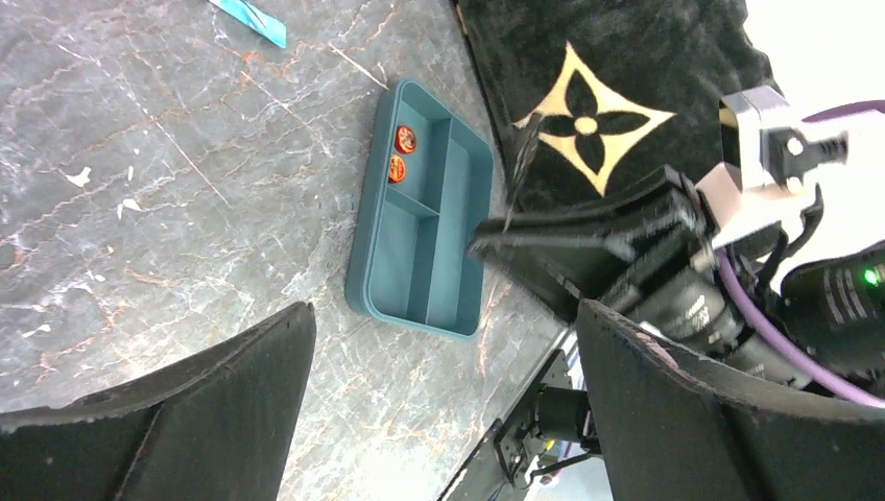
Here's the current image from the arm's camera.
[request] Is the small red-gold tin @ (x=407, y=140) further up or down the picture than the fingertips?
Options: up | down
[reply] up
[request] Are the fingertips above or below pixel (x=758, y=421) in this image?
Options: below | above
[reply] above
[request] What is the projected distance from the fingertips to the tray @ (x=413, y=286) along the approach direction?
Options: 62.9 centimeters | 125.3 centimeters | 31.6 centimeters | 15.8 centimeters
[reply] 15.8 centimeters
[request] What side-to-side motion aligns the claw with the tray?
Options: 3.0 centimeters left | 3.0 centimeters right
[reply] 3.0 centimeters left
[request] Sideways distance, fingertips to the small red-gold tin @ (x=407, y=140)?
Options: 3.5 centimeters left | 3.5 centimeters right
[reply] 3.5 centimeters left
